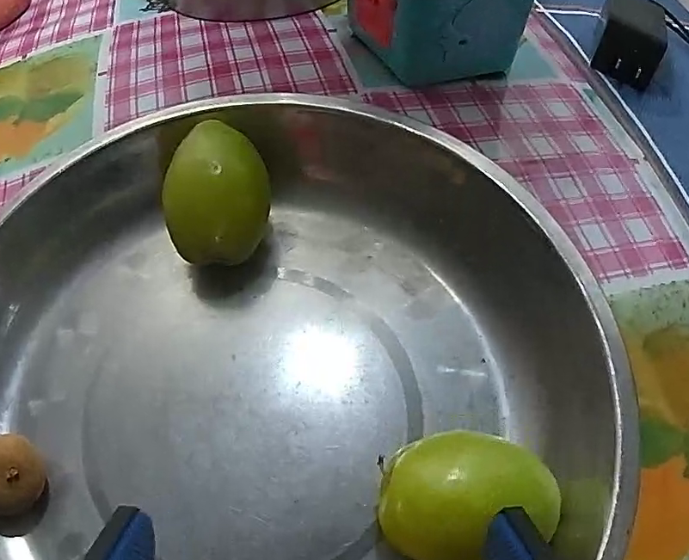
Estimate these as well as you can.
Tell me the distance from the viewpoint to the point at x=247, y=86. Report lengths in cm.
=> 24.8
Tell me the distance from the viewpoint to the point at x=394, y=223. Report lengths in cm.
=> 19.7
Checking: how far is the point at x=300, y=360 from my camera right now? Report lengths in cm.
=> 17.5
At what distance from the camera does the point at x=192, y=200 appear? Report lengths in cm.
=> 17.0
